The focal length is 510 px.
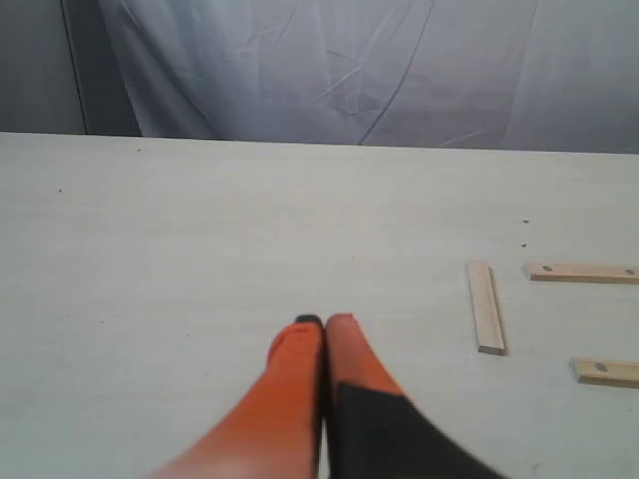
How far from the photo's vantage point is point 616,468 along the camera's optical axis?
305 millimetres

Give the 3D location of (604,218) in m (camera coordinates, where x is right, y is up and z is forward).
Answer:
(0.305, 0.023, 0.552)

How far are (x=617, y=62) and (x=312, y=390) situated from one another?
0.84 meters

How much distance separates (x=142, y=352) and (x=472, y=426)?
22.1 cm

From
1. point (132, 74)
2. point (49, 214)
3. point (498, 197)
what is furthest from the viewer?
point (132, 74)

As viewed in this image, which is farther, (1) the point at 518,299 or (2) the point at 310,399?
(1) the point at 518,299

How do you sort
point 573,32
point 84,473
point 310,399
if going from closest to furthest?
point 310,399
point 84,473
point 573,32

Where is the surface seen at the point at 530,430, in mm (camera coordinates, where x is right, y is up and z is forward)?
(130, -117, 323)

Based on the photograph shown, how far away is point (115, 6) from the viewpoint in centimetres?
79.2

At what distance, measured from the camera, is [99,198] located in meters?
0.53

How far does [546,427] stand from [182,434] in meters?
0.22

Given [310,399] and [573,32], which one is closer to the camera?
[310,399]

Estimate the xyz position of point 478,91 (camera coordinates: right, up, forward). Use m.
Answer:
(0.243, 0.226, 0.776)

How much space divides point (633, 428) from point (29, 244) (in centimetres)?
48.2

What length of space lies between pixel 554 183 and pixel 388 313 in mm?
339

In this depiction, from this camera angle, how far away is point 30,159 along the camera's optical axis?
593 mm

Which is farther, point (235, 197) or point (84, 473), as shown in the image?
point (235, 197)

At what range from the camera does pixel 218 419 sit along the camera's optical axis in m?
0.32

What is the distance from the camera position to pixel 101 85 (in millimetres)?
958

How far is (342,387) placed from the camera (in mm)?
86

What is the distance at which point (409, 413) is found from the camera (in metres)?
0.08

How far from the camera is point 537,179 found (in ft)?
2.06

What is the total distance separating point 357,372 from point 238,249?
0.39 m
